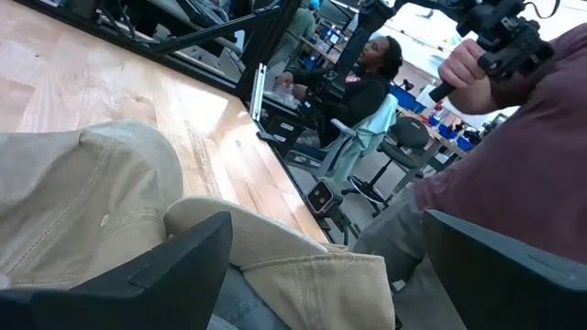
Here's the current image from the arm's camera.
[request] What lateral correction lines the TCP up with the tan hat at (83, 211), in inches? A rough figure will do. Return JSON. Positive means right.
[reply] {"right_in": -7}
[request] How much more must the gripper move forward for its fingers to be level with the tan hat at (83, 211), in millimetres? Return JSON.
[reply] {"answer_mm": 93}
